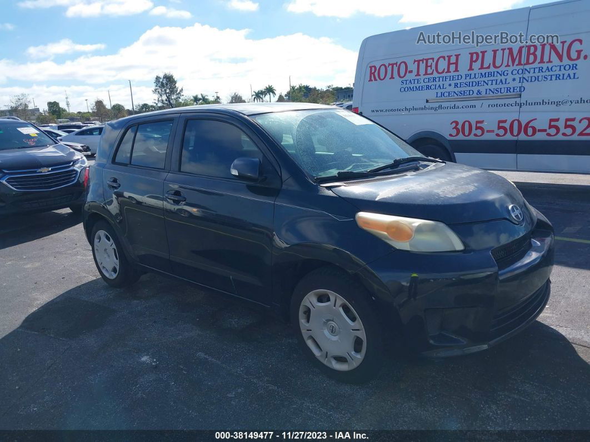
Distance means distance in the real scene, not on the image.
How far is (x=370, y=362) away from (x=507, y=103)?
6077mm

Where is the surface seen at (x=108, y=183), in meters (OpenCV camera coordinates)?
(-1.78, -0.36, 4.54)

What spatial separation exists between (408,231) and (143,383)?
6.48 ft

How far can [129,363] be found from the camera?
340 cm

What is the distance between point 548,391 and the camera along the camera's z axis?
2.75 metres

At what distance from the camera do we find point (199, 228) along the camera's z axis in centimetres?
362

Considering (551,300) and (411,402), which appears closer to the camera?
(411,402)

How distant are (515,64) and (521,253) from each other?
17.6 ft

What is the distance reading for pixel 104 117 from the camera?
7088 cm

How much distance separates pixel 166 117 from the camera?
408cm

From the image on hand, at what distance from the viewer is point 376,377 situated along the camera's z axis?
2873mm

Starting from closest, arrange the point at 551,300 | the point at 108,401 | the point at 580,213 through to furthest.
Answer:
the point at 108,401, the point at 551,300, the point at 580,213

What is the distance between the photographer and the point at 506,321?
2.77 metres

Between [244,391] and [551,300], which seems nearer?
[244,391]

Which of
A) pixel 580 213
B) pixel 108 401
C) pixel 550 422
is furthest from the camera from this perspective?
pixel 580 213

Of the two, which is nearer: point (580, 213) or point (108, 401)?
point (108, 401)

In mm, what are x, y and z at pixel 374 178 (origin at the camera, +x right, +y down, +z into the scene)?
(537, -290, 3229)

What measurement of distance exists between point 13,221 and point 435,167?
765 cm

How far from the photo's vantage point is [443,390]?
2.85m

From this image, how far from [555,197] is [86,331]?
716 centimetres

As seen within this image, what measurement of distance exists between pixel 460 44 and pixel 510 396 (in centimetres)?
641

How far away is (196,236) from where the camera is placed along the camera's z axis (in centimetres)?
365

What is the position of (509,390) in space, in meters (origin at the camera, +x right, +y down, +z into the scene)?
(1.26, 0.99, 2.79)
